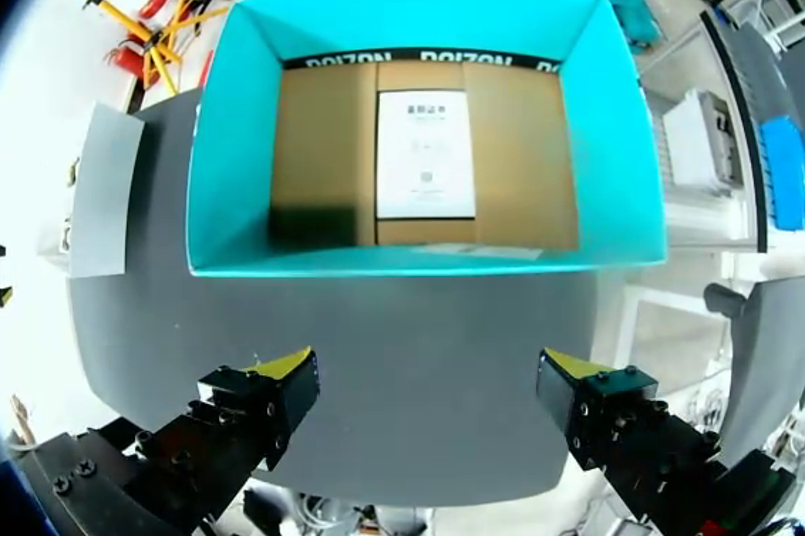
The real width of the white paper sheet is roughly 11.2 centimeters.
In camera coordinates, the white paper sheet has a depth of 34.4 centimeters.
Looking through the camera, the teal box is about 21.4 centimeters away.
